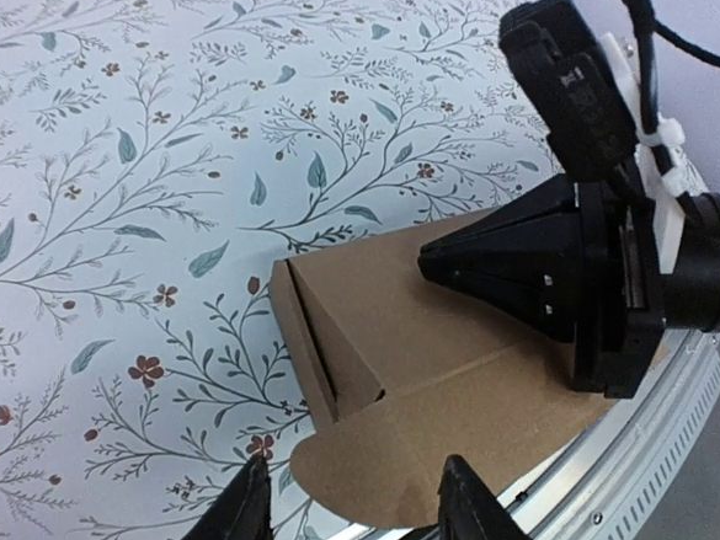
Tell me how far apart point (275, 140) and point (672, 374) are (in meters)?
0.417

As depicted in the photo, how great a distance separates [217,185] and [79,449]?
7.42 inches

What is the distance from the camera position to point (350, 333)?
16.8cm

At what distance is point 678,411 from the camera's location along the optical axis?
1.007 ft

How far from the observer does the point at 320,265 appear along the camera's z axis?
197 millimetres

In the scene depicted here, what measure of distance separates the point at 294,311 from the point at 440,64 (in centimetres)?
32.2

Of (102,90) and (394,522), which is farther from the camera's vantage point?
(102,90)

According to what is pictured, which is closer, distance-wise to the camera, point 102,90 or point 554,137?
point 554,137

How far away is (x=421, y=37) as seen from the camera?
1.322ft

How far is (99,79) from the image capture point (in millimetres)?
273

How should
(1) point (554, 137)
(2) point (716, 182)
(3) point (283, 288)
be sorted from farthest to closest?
(2) point (716, 182) > (3) point (283, 288) > (1) point (554, 137)

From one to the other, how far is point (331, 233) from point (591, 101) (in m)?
0.204

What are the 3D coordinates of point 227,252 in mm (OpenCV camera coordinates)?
(-83, -11, 252)

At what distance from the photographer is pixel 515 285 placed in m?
0.183

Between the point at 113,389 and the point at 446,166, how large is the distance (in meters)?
0.289

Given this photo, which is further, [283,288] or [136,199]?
[136,199]

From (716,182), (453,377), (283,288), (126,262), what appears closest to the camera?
(453,377)

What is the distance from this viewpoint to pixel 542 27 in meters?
0.090

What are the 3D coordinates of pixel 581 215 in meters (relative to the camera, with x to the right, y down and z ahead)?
(0.082, -0.020, 0.140)

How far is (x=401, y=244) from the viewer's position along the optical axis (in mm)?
216

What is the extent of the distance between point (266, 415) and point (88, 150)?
0.221 m

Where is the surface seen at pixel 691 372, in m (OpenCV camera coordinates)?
(0.341, 0.107, 0.331)

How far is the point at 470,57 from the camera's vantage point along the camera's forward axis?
16.33 inches
